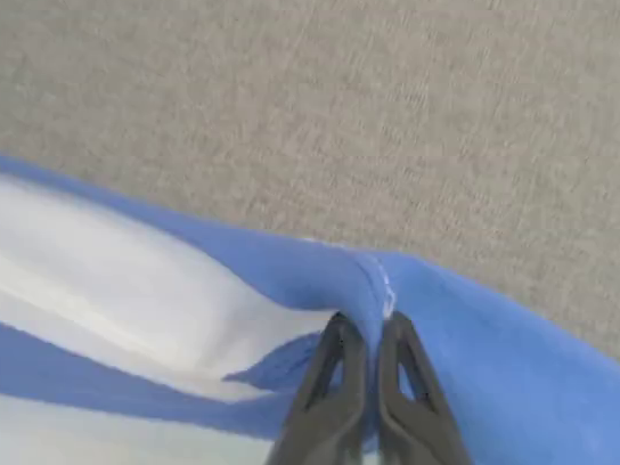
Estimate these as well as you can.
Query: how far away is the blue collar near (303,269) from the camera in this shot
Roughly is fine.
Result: 12 cm
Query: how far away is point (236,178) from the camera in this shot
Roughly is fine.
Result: 15 cm
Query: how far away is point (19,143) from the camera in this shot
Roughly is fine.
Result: 15 cm
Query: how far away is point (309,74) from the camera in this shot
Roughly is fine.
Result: 17 cm
